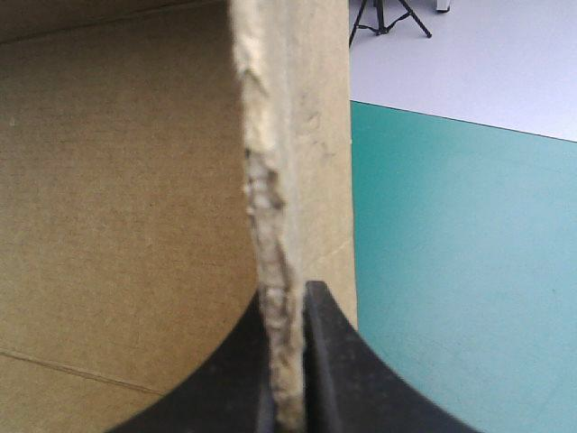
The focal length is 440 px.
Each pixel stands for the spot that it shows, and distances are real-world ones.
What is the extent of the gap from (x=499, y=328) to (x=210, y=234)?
15.81 inches

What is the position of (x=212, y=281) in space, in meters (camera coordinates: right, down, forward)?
(-0.034, 0.039, 0.199)

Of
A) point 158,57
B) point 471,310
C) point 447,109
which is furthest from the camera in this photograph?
point 447,109

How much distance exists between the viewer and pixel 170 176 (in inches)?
7.90

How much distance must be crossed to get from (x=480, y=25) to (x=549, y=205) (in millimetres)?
1089

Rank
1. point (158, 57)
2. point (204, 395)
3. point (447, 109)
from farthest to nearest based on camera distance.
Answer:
point (447, 109) → point (158, 57) → point (204, 395)

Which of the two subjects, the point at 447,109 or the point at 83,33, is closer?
the point at 83,33

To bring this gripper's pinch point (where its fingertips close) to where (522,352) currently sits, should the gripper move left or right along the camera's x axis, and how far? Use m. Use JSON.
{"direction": "right", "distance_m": 0.239}

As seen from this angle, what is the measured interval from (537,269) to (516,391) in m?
0.139

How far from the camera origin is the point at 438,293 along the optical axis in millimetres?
513

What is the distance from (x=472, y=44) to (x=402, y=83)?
0.248m

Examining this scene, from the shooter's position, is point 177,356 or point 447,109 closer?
point 177,356

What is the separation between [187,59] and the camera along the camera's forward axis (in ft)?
0.624

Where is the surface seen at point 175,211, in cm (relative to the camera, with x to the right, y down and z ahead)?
(-5.1, 0.7, 20.2)

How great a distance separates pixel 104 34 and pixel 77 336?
153 millimetres

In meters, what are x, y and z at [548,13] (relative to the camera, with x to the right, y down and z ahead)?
(0.802, -0.558, 1.380)

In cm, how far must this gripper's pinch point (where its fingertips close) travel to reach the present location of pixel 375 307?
42.3

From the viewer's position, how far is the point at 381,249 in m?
0.559

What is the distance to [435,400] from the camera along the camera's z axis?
453mm

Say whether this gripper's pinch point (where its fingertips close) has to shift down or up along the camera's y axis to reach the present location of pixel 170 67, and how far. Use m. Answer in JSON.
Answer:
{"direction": "up", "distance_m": 0.088}

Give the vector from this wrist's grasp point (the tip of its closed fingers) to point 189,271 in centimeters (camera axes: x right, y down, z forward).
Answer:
(-4.6, 0.2, 8.1)

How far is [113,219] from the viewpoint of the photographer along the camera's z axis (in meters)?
0.217

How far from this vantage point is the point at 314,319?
0.096 meters

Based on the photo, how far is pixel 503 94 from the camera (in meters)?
1.267

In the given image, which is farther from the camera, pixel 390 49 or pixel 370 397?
pixel 390 49

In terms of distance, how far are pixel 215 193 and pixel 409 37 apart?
1.469 m

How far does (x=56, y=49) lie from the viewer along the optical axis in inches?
8.72
